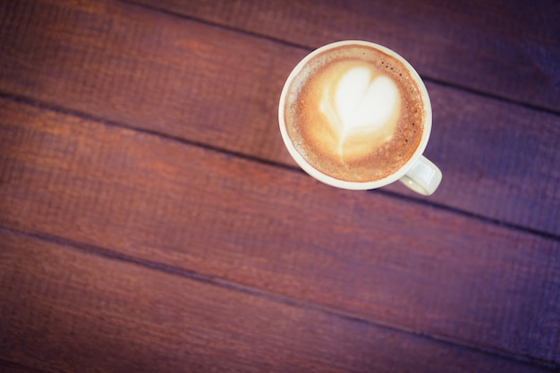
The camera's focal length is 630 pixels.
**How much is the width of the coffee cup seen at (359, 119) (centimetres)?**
About 9.0 centimeters.

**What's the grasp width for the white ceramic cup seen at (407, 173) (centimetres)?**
About 8.1 centimeters.

